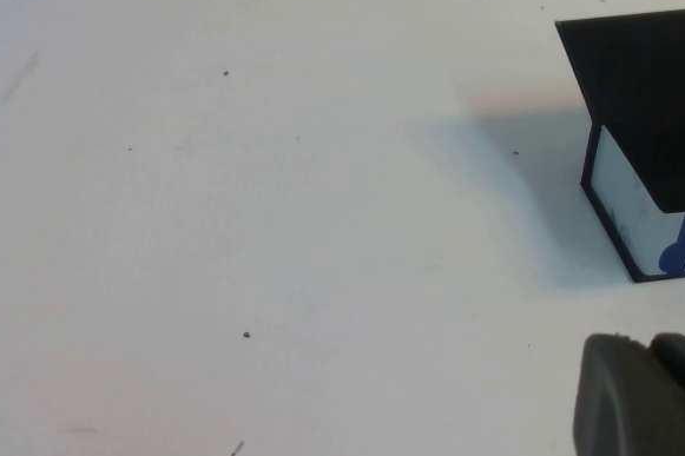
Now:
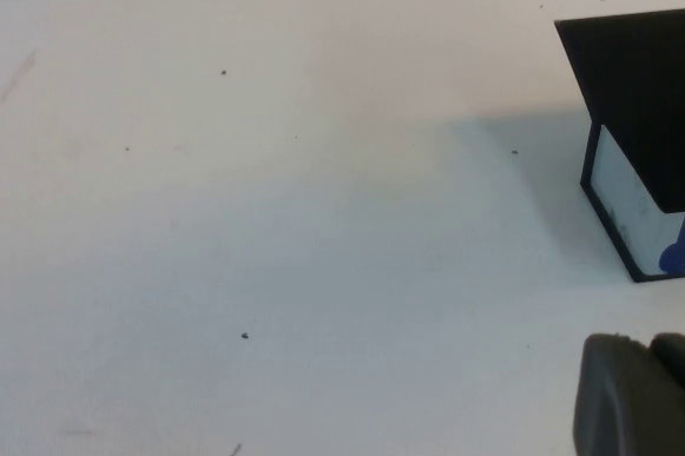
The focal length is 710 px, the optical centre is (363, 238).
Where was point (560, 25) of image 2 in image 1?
[561, 25]
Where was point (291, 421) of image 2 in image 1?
[293, 419]
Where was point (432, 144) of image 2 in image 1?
[432, 144]
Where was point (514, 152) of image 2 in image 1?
[514, 153]
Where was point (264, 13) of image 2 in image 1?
[266, 14]
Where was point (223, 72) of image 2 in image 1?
[225, 73]
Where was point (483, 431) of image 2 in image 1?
[484, 430]
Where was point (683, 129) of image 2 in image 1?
[683, 129]
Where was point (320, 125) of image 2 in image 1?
[321, 125]
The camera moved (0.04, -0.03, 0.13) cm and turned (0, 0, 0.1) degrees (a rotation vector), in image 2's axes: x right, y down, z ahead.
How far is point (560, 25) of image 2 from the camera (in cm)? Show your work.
Match in image 1: (561, 25)
Lens distortion: small
Corrected for the turn = (561, 25) rotated by (0, 0, -0.1) degrees = (561, 25)
Shift in x = 561 - 560 = 1 px, too small to triangulate
Estimated depth ≈ 32.9 cm
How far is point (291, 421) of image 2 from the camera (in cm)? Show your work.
Match in image 1: (293, 419)
Lens distortion: small
Corrected for the turn = (293, 419) rotated by (0, 0, -0.1) degrees = (293, 419)
Shift in x = 293 - 291 = 2 px, too small to triangulate
Estimated depth ≈ 25.7 cm
